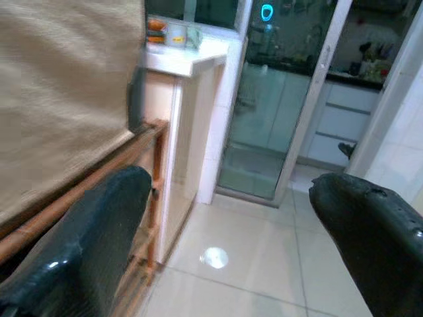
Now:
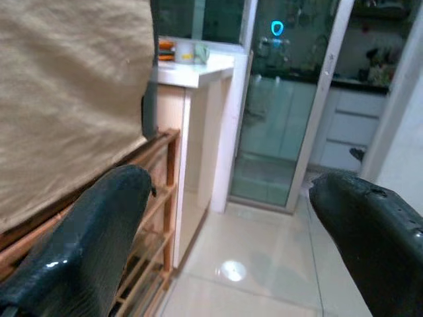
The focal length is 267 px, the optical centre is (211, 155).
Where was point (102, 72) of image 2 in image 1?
[82, 58]
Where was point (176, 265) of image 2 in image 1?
[160, 260]
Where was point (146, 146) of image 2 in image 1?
[132, 141]
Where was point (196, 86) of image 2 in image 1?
[188, 75]
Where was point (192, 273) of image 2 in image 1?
[176, 267]
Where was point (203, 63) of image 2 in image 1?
[195, 48]
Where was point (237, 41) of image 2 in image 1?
[232, 27]
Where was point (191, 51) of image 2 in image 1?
[183, 34]
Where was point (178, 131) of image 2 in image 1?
[167, 122]
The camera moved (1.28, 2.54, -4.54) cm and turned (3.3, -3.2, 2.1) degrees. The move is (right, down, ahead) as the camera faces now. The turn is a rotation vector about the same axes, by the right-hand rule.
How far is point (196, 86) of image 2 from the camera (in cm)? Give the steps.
Same point in image 1: (188, 75)
Lens distortion: small
Corrected for the turn = (188, 75) rotated by (-3.3, 3.2, -2.1) degrees = (201, 92)
Disparity in y = 92 - 86 = 6 px, too small to triangulate
Depth by eye ≈ 73.0 cm
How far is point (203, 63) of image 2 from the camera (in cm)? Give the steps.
Same point in image 1: (195, 48)
Lens distortion: small
Corrected for the turn = (195, 48) rotated by (-3.3, 3.2, -2.1) degrees = (207, 66)
Disparity in x = 207 - 203 = 4 px, too small to triangulate
Depth by eye ≈ 107.2 cm
